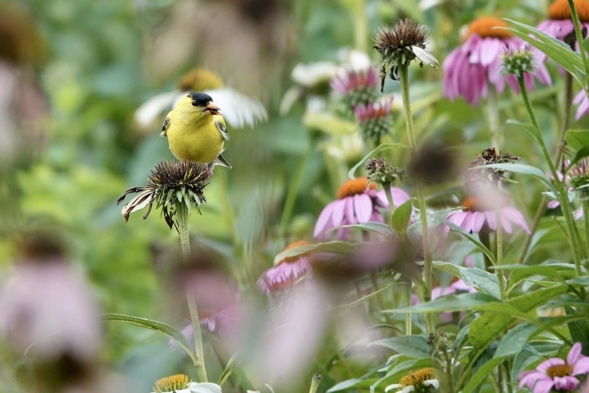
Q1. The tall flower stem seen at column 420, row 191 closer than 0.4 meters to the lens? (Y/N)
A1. N

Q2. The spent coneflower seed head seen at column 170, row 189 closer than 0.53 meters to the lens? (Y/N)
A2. N

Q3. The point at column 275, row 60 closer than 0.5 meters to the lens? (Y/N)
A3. N

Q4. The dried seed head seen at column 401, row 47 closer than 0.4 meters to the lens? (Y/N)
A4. N

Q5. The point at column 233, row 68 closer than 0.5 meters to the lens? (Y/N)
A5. N

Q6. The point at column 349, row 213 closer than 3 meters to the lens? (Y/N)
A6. Y

